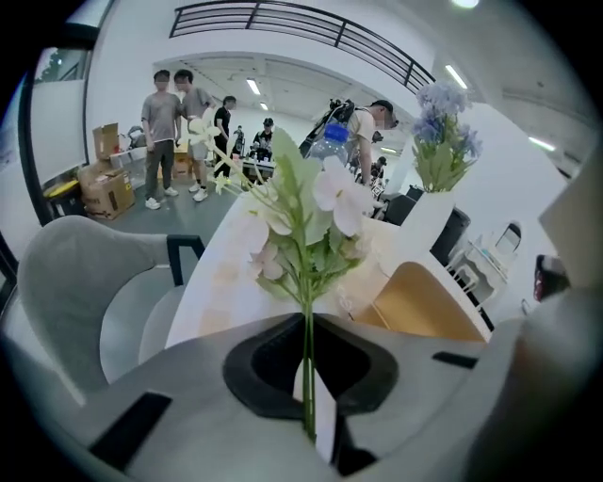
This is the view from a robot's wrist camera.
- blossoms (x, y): (301,208)
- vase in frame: Yep.
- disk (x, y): Disk not visible.
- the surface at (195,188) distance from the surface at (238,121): 4.756 m.
